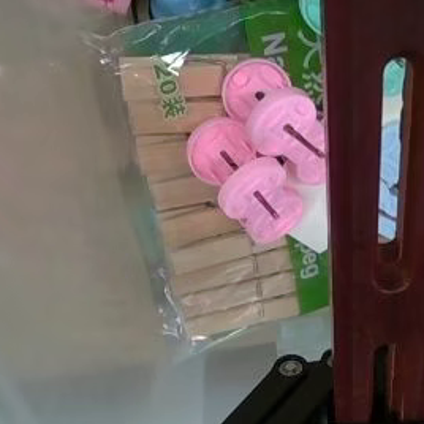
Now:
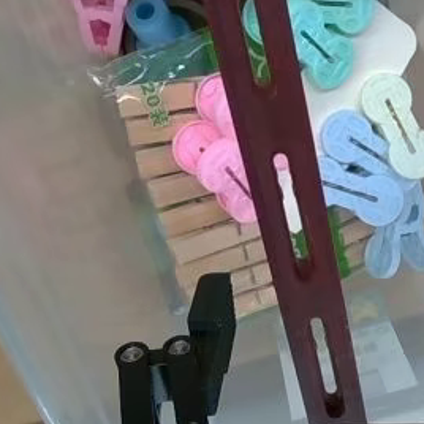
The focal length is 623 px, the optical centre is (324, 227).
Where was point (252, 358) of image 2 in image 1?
[242, 350]
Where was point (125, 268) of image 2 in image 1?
[110, 254]
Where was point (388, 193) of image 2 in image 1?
out of view
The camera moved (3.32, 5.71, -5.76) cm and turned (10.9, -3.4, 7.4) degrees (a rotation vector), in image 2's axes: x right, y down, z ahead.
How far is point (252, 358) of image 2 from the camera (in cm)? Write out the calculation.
Same point in image 1: (242, 350)
Lens distortion: small
Without the rotation = (242, 350) rotated by (-10.9, 3.4, -7.4) degrees = (301, 486)
Disparity in y = 486 - 358 = 128 px
Pixels from centre = 486 - 227 = 259 px
Depth = (focal length × move down - pixels from centre × move ahead) / disparity = (623 × 5.71 - 259 × (-5.76)) / 128 = (3557.33 - (-1491.84)) / 128 = 5049.17 / 128 = 39.4 cm
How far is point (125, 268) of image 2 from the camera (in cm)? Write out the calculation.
Same point in image 1: (110, 254)
Lens distortion: small
Without the rotation = (110, 254) rotated by (-10.9, 3.4, -7.4) degrees = (158, 399)
Disparity in y = 399 - 268 = 131 px
Pixels from centre = 399 - 227 = 172 px
Depth = (focal length × move down - pixels from centre × move ahead) / disparity = (623 × 5.71 - 172 × (-5.76)) / 131 = (3557.33 - (-990.72)) / 131 = 4548.05 / 131 = 34.7 cm
